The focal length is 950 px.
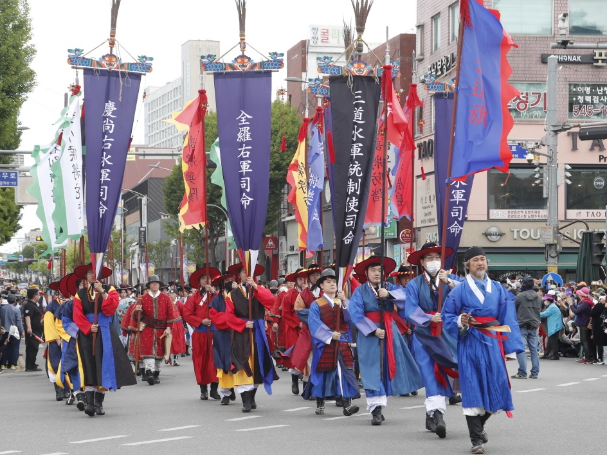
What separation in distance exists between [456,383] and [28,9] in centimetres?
1807

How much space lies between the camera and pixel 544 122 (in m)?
36.8

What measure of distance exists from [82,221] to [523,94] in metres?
25.5

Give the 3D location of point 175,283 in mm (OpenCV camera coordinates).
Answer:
(-4045, 1774, 29936)

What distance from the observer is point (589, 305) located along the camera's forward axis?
63.0 feet

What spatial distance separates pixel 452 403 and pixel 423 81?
19.4 ft

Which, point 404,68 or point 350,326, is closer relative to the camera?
point 350,326

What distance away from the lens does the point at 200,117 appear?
15.2 meters

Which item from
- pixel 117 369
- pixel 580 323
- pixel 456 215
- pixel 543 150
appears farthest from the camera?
pixel 543 150

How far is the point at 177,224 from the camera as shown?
57.0 meters

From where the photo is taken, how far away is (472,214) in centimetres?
3760

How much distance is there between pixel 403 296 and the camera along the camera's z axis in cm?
1115

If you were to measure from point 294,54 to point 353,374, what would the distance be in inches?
1941

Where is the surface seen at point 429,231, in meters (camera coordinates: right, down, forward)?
(5.24, 0.15, 39.56)

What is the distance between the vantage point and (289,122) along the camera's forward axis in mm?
47312

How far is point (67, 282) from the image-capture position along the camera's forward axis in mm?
12499

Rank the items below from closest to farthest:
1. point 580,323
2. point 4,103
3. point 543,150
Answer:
point 580,323 < point 4,103 < point 543,150

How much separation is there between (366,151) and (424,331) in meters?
3.16

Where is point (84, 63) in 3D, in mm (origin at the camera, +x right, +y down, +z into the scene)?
(-2959, -2220, 12827)

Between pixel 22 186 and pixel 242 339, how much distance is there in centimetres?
1883

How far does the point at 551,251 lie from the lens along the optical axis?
79.0ft

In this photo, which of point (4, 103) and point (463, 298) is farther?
point (4, 103)

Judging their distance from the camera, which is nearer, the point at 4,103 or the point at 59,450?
the point at 59,450
